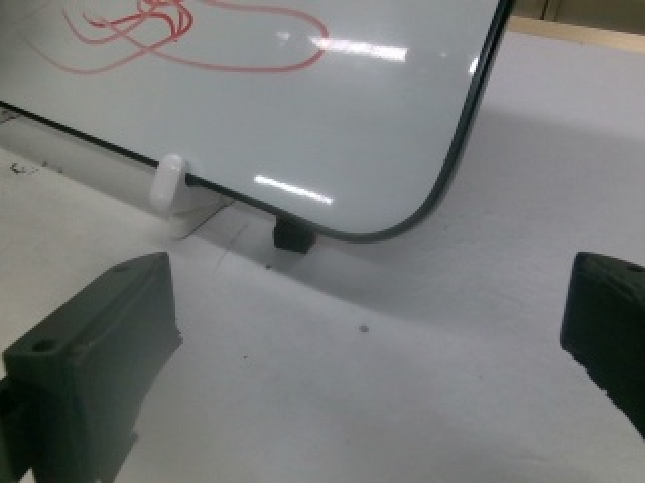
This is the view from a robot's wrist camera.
- Which has the larger distance to the camera, the surface at (206, 97) or the surface at (295, 361)?
= surface at (206, 97)
- At what distance from the camera does the surface at (551, 353) appear? Give it in millimeters.
= 145
- Depth estimate for the surface at (394, 411), please. Give it in millimeters.
= 133
